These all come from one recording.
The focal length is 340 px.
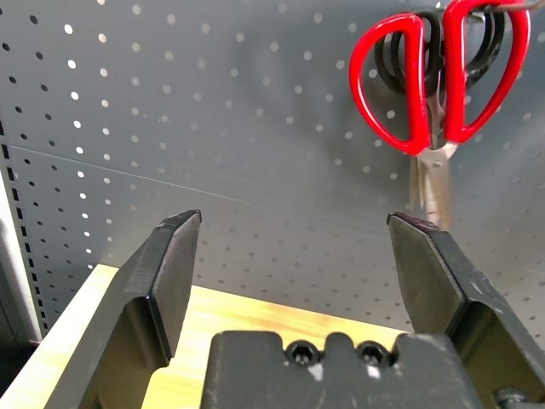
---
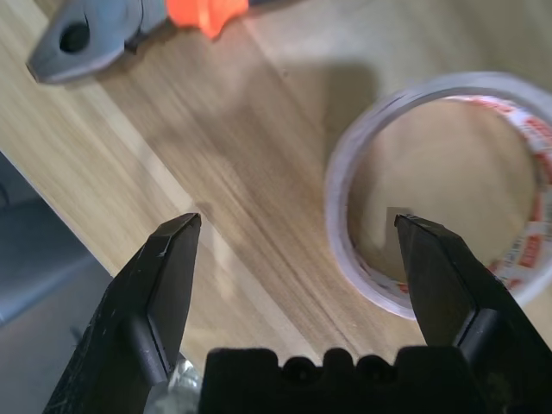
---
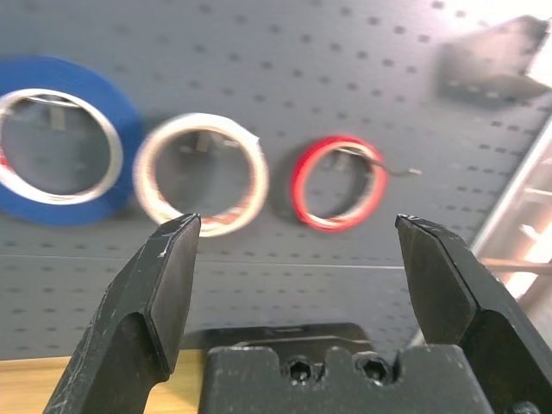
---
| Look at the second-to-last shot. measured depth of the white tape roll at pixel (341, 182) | 11.8 centimetres. |
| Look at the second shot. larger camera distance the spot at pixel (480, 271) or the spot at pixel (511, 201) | The spot at pixel (511, 201). |
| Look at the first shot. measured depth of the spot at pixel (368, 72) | 23.7 centimetres. |
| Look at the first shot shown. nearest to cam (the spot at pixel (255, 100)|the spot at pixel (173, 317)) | The spot at pixel (173, 317). |
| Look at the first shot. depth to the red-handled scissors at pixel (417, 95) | 19.9 centimetres. |
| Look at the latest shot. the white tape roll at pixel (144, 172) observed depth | 23.0 centimetres. |
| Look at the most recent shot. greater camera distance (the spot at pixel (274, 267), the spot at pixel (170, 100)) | The spot at pixel (274, 267). |
